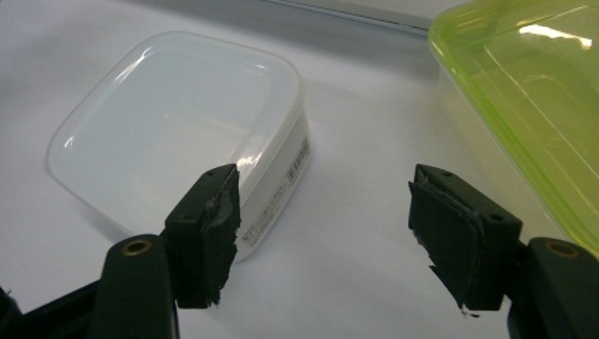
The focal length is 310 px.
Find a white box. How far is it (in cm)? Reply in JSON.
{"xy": [177, 120], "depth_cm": 15.6}
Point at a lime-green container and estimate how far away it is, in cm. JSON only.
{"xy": [523, 92], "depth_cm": 19.4}
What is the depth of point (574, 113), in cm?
18.2
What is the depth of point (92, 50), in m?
0.320
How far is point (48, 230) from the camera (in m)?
0.222
